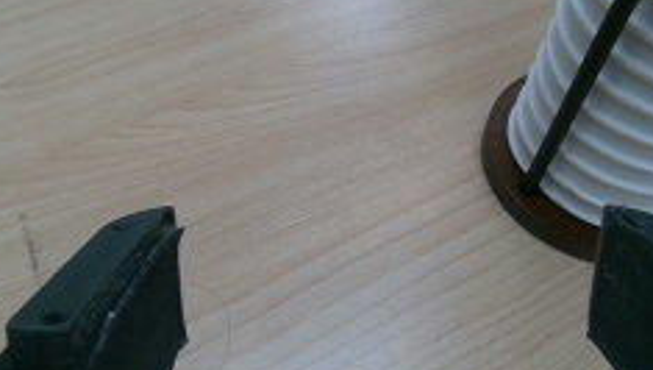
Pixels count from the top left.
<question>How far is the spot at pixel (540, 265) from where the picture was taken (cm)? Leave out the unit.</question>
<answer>24.8</answer>
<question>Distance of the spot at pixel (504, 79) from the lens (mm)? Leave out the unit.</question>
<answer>308</answer>
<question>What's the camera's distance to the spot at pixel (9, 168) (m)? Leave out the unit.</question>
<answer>0.265</answer>
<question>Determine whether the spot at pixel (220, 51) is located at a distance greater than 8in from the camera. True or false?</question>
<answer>True.</answer>
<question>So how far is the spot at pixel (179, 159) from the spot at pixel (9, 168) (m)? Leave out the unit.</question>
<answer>0.074</answer>
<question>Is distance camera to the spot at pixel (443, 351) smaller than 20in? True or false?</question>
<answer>True.</answer>
